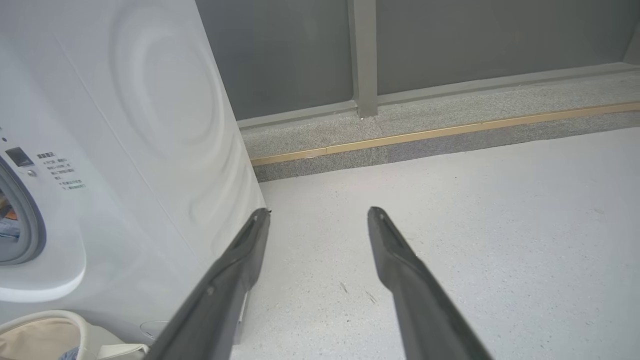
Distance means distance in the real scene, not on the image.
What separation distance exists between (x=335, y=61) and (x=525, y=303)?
1.028 metres

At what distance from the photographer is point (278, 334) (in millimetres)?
530

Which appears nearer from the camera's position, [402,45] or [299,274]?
[299,274]

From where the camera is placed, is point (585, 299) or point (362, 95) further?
point (362, 95)

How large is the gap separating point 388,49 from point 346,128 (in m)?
0.389

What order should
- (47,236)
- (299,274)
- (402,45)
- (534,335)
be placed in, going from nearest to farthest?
(47,236)
(534,335)
(299,274)
(402,45)

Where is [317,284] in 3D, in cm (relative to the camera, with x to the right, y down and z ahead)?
(-0.2, 26.5, 61.8)

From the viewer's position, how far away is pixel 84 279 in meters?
0.370

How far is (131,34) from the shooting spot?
0.331 metres

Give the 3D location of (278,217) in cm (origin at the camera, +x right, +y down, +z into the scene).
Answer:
(-14.0, 13.0, 85.2)

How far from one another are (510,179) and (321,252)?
0.690 meters

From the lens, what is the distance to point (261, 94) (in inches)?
44.35

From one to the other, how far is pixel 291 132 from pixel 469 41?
0.897m

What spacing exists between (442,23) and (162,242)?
1.256 metres

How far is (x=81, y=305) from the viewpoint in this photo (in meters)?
0.411

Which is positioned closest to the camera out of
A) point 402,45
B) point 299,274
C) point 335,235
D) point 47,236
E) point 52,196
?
point 52,196

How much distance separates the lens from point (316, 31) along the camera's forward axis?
0.994 metres

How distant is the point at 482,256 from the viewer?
0.609 metres

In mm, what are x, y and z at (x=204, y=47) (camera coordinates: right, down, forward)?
(-256, -298, 543)

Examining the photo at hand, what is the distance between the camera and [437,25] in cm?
102.0

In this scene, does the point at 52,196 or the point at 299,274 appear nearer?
the point at 52,196

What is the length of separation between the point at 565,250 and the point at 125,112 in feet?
3.080

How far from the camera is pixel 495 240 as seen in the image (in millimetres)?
638
